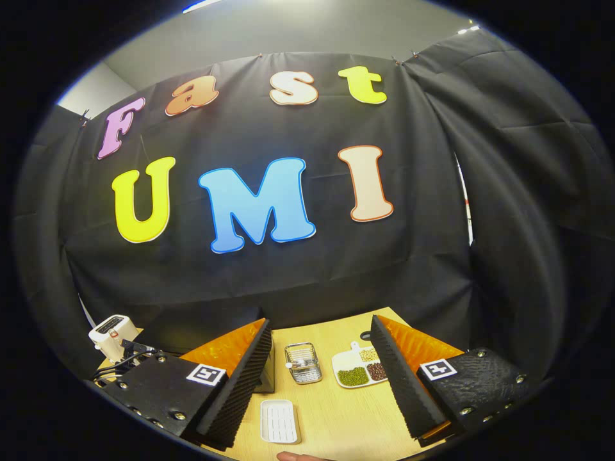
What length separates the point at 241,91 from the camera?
0.540 metres

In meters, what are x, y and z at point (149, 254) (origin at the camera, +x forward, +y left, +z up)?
(0.524, 0.525, -0.085)

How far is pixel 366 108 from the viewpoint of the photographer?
0.597 meters

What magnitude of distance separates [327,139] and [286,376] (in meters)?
0.771

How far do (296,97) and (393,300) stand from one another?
883 mm

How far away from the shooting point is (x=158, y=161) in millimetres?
511

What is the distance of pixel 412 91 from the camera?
58.7 cm

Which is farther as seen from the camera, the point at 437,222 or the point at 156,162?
the point at 437,222

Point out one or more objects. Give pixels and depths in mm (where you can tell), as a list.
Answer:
- metal basket (303, 362): 405 mm
- bean plate (360, 370): 356 mm
- small white tray (280, 421)

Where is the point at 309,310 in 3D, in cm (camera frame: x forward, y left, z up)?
(61.1, -0.3, -29.0)

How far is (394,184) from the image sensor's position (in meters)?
0.621

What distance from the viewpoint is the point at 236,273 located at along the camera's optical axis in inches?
22.67

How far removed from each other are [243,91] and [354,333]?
3.217ft

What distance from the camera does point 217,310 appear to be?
0.479 m

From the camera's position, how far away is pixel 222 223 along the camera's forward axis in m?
0.561

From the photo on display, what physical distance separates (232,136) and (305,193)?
1.048 feet
